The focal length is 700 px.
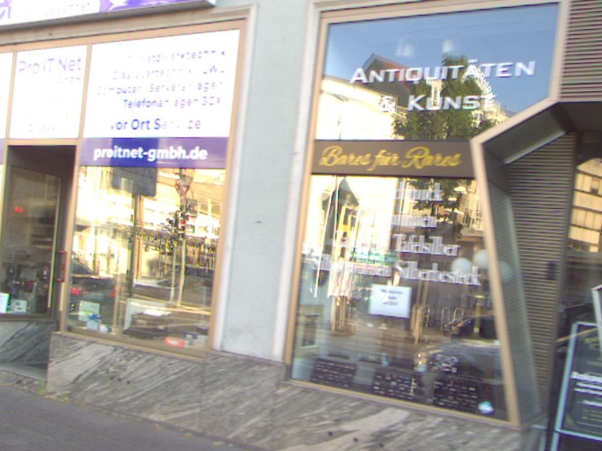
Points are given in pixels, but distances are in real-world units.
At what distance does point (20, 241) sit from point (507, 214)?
720 cm

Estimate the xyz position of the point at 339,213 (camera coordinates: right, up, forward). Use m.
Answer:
(0.32, 0.09, 5.84)

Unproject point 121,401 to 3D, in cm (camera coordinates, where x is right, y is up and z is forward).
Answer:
(-157, -149, 600)

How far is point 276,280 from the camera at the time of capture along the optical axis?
17.9 feet

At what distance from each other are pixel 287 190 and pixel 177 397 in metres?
1.87

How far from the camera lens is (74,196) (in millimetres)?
7814

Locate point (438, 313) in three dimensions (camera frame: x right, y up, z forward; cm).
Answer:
(163, -100, 822)

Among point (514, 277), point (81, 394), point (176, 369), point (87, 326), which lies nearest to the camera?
point (514, 277)

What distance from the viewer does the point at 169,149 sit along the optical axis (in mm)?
6118

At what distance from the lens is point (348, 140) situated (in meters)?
5.23

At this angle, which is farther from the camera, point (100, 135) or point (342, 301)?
point (100, 135)

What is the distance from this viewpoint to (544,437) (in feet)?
17.1

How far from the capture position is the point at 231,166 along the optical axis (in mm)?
5752

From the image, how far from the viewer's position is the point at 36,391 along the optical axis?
6500 millimetres

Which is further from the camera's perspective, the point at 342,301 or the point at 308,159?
the point at 342,301

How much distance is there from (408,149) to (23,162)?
4.33m

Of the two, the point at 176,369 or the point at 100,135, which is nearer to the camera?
the point at 176,369

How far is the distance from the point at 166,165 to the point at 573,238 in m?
3.34

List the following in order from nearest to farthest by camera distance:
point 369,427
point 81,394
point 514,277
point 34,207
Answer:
1. point 369,427
2. point 514,277
3. point 81,394
4. point 34,207

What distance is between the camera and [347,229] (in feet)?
19.8

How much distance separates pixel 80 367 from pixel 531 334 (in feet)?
12.9

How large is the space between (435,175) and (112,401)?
3354 millimetres

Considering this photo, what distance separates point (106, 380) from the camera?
6.14 m
